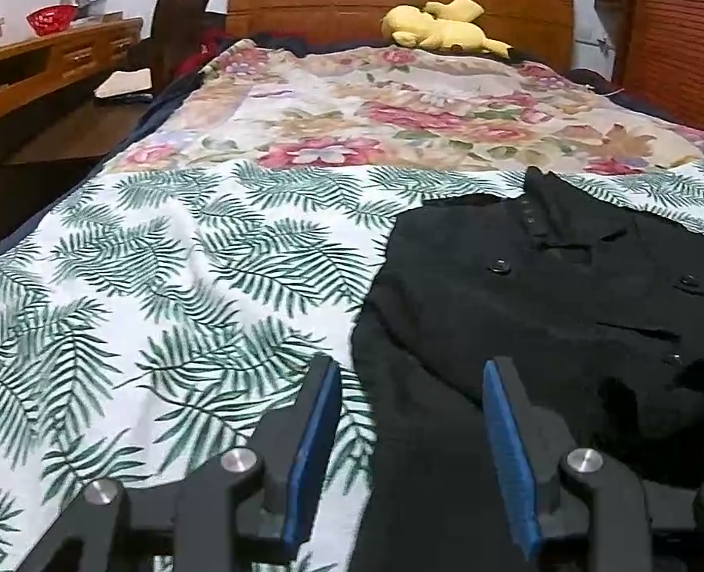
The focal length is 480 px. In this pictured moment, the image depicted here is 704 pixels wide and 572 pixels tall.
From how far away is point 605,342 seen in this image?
348mm

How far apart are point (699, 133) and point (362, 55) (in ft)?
3.68

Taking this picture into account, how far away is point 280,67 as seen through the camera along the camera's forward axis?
141.4 centimetres

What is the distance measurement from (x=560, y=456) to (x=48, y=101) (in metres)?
1.69

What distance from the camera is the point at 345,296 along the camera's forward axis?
42.7 cm

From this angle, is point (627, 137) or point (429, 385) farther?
point (627, 137)

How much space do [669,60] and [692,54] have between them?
0.13 meters

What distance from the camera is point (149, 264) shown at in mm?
468

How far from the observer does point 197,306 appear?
40.1 centimetres

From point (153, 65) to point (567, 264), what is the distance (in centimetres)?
119.0

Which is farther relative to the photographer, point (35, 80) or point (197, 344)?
point (35, 80)

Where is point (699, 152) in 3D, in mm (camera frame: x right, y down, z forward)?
(694, -261, 736)

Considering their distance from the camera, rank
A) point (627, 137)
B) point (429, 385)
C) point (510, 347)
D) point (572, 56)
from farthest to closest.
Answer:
point (572, 56), point (627, 137), point (510, 347), point (429, 385)

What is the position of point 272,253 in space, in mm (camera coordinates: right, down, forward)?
(-82, -33, 485)

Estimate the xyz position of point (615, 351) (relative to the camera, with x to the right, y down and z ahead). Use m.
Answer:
(0.209, 0.057, 0.336)

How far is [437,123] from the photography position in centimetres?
99.1

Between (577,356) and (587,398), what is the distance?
48mm

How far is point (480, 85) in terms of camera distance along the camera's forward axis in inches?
54.11

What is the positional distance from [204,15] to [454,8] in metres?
0.96

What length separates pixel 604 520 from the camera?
2.35 inches

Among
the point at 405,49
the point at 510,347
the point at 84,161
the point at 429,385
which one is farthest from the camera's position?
the point at 405,49

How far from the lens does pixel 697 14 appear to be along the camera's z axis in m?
1.00

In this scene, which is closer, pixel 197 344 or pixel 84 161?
pixel 197 344
